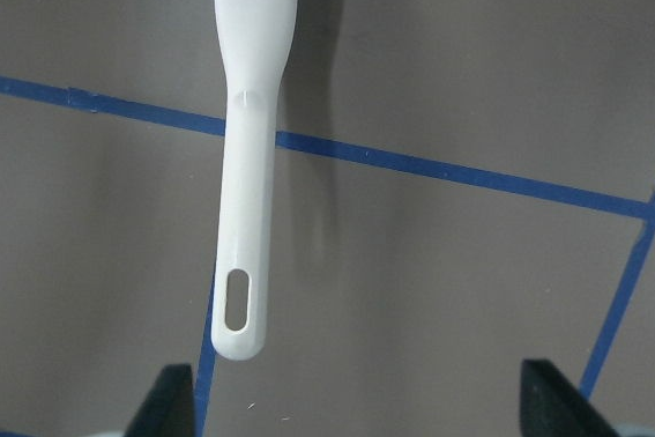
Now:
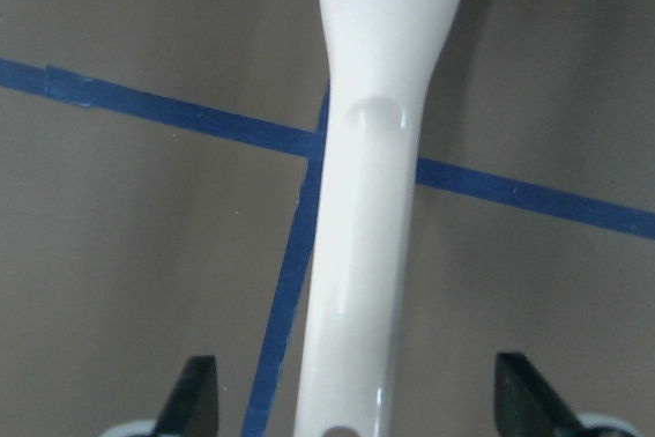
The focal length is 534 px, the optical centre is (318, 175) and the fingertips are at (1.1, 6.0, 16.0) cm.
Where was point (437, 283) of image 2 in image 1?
[326, 219]
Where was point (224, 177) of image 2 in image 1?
[181, 155]
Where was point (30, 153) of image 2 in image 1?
[59, 145]
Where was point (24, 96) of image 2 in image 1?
[56, 108]
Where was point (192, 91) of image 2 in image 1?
[159, 98]
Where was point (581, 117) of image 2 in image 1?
[401, 104]
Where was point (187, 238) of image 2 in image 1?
[160, 200]
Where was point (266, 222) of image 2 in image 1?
[209, 184]
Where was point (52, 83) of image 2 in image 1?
[72, 98]
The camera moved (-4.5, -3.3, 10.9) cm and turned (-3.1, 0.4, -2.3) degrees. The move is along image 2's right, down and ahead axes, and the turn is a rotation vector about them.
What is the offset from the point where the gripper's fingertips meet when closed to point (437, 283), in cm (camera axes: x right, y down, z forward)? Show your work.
Match in image 1: (326, 219)
Lens distortion: small
With the camera's turn undone = (326, 219) rotated by (3.1, -0.4, 2.3) degrees = (321, 190)
Shift in x = 321 - 437 = -116 px
Pixels from centre = 321 - 318 = 3 px
Depth = (focal length × move right - pixels from centre × move ahead) / shift = (534 × (-4.5) - 3 × 10.9) / (-116) = (-2403 - 32.7) / (-116) = -2435.7 / (-116) = 21.0 cm
Right of the camera = (x - centre x) × depth / focal length = (437 - 318) × 21.0 / 534 = 4.7 cm
Down from the camera = (y - centre y) × depth / focal length = (283 - 175) × 21.0 / 534 = 4.2 cm
Offset = (right, down, depth) - fingertips = (4.7, 4.2, 21.0) - (1.1, 6.0, 16.0) = (3.6, -1.8, 5.0) cm
Between the fingers? no
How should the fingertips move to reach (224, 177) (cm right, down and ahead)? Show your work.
Match in image 1: (181, 155)
Lens distortion: small
With the camera's turn undone = (181, 155) rotated by (3.1, -0.4, 2.3) degrees = (178, 120)
Shift in y = 120 - 177 = -57 px
Pixels from centre = 120 - 175 = -55 px
Depth = (focal length × move down - pixels from centre × move ahead) / shift = (534 × (-3.3) - (-55) × 10.9) / (-57) = (-1762.2 - (-599.5)) / (-57) = -1162.7 / (-57) = 20.4 cm
Right of the camera = (x - centre x) × depth / focal length = (224 - 318) × 20.4 / 534 = -3.6 cm
Down from the camera = (y - centre y) × depth / focal length = (177 - 175) × 20.4 / 534 = 0.1 cm
Offset = (right, down, depth) - fingertips = (-3.6, 0.1, 20.4) - (1.1, 6.0, 16.0) = (-4.7, -5.9, 4.4) cm
Between the fingers? no
